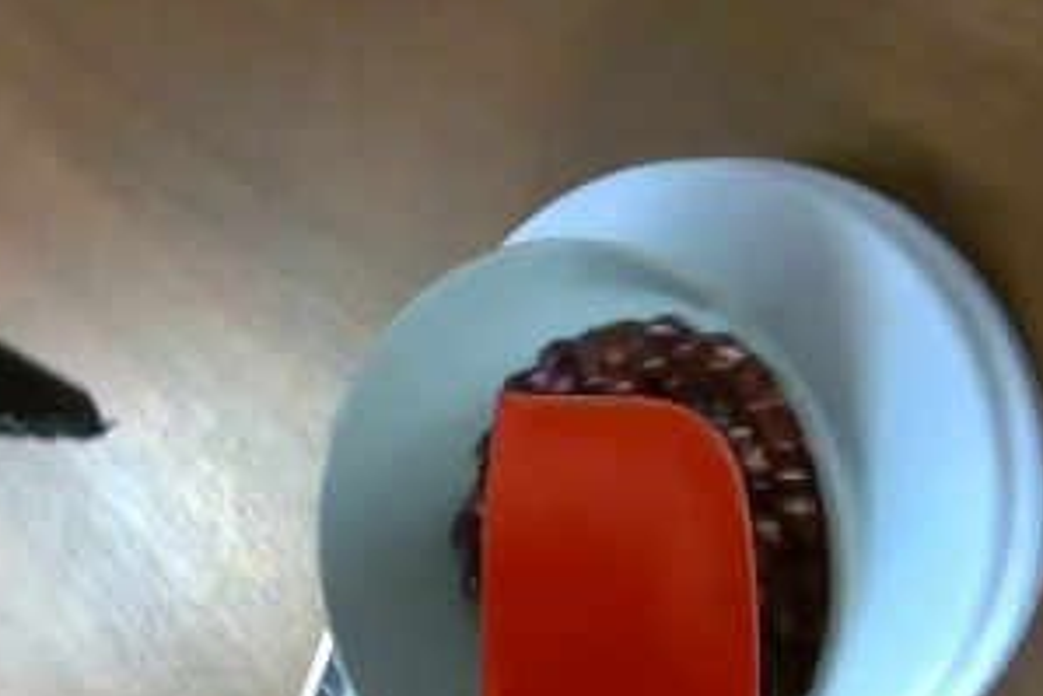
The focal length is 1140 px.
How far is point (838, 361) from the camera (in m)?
0.229
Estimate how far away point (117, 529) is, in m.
0.434
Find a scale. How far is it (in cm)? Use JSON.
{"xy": [827, 271], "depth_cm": 23.2}
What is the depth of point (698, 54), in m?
0.290
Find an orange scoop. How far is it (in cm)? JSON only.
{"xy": [617, 536], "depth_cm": 11.9}
